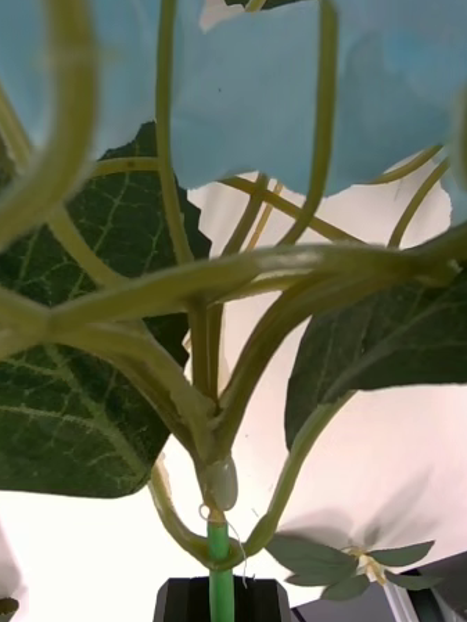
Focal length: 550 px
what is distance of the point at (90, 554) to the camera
Estimated at 341 mm.
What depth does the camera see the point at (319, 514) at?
About 386 mm from the camera.
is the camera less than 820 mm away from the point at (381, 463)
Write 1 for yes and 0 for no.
1
